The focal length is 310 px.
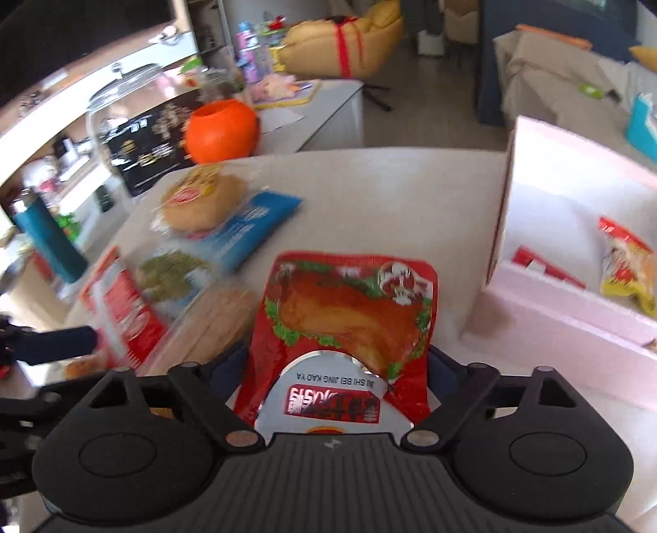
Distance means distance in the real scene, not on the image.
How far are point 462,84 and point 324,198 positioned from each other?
2.595 metres

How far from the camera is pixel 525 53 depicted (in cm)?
90.3

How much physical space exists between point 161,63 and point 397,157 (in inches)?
83.98

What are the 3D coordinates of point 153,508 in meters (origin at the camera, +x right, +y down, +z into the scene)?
(-0.029, 0.038, 0.032)

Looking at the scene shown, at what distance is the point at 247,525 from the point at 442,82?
2802mm

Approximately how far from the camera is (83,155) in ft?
4.249

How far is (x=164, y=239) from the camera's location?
230mm

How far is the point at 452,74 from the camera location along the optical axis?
2.273m

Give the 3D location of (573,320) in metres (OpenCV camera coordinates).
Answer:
(0.106, 0.019, 0.103)

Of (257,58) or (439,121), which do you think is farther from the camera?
(257,58)

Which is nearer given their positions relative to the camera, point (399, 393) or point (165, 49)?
point (399, 393)

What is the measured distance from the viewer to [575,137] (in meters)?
0.183

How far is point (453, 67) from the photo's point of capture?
8.058 feet

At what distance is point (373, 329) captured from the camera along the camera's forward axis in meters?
0.131

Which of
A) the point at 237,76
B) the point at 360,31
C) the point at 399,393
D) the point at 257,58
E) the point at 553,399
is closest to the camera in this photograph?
the point at 553,399

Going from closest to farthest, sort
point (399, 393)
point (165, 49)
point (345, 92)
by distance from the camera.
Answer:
point (399, 393), point (345, 92), point (165, 49)

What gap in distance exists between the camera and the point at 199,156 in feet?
1.649

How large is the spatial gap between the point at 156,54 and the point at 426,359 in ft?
7.575

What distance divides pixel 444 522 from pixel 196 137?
23.46 inches

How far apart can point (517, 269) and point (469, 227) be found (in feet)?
0.385

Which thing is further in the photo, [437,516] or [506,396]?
[506,396]

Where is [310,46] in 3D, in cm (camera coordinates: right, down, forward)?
(-11.7, -119.5, 125.6)

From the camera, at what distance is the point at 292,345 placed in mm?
131
